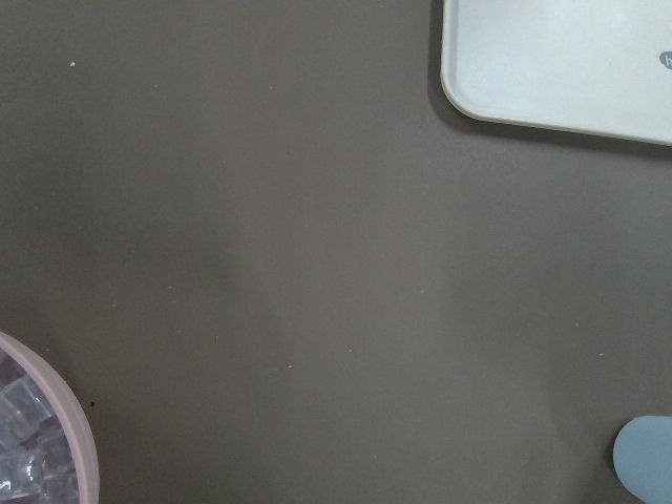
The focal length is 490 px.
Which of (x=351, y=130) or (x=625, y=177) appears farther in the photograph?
(x=625, y=177)

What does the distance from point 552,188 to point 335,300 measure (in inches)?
7.37

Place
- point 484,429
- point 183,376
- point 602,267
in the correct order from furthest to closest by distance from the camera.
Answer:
1. point 602,267
2. point 484,429
3. point 183,376

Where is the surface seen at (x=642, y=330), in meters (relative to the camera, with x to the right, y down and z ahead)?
(0.228, 0.056, 0.363)

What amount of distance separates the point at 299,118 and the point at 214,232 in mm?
102

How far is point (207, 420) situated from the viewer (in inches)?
12.36

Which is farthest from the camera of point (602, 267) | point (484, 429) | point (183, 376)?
point (602, 267)

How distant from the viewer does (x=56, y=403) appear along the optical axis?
21.6cm

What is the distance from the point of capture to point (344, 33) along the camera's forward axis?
36.6cm

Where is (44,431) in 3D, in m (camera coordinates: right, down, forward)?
(-0.149, 0.090, 0.248)

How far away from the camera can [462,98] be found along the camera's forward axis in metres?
0.368

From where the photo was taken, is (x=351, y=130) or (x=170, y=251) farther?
(x=351, y=130)

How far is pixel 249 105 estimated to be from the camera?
0.348 meters

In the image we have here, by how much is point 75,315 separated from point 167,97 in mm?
160

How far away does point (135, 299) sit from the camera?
1.046ft

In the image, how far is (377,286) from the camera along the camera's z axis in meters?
0.341

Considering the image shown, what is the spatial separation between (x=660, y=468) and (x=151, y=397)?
1.044 ft

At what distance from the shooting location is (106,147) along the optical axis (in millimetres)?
330

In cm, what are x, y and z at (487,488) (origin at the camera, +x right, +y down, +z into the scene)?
(10.3, 15.9, 33.1)

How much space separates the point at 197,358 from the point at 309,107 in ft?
0.628

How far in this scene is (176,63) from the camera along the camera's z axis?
0.345 m

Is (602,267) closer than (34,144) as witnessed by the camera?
No

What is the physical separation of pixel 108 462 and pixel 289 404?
116 millimetres
